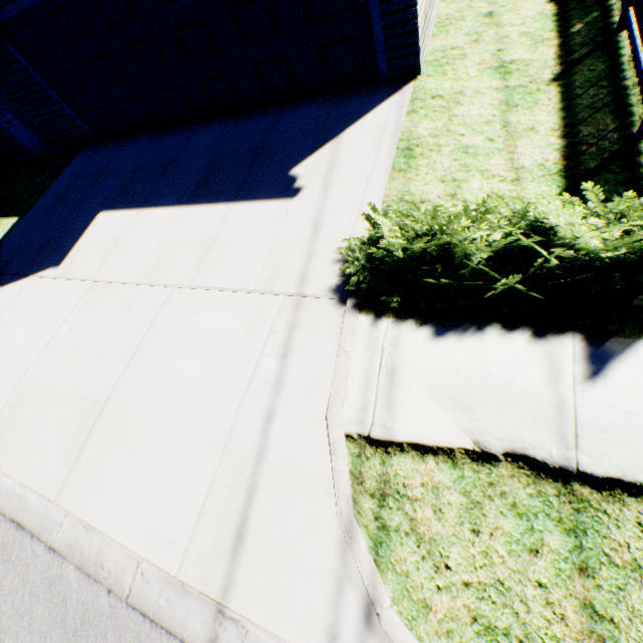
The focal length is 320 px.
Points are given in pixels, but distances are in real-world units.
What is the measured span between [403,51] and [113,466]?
795 cm

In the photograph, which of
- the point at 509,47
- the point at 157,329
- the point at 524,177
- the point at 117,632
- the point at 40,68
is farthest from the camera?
the point at 40,68

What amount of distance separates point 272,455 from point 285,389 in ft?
2.34

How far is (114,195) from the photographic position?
25.3ft

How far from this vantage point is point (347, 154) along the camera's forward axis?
5559 millimetres

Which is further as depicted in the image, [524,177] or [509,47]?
[509,47]

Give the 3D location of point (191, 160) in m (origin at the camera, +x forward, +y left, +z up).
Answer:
(7.31, 2.96, 3.67)

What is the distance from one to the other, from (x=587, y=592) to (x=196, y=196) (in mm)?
7491

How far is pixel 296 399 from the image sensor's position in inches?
141

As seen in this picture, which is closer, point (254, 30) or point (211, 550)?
point (211, 550)

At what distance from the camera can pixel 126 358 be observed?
15.7 ft

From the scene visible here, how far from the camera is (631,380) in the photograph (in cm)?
267

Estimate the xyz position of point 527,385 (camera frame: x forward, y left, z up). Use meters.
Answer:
(2.89, -1.86, -0.57)

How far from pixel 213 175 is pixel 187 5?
3016mm

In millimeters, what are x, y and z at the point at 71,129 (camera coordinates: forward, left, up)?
(9688, 7523, 5797)

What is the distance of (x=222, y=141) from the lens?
23.9 ft

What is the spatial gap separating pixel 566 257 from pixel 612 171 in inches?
72.5

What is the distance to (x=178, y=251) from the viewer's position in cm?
576

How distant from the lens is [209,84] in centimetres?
734

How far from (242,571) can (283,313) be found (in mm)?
2753

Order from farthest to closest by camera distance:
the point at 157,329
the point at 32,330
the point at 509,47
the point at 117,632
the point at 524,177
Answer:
1. the point at 32,330
2. the point at 509,47
3. the point at 157,329
4. the point at 524,177
5. the point at 117,632

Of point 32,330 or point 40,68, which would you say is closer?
point 32,330

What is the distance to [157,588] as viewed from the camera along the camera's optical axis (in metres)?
3.12
